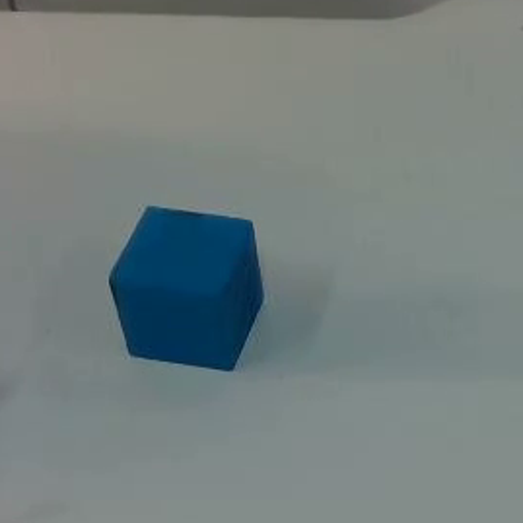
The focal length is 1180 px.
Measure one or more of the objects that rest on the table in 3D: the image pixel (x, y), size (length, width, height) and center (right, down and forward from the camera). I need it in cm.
blue cube: [187, 286], [5.2, 4.8, 5.1], [-2.9, 1.7, 53.9] cm

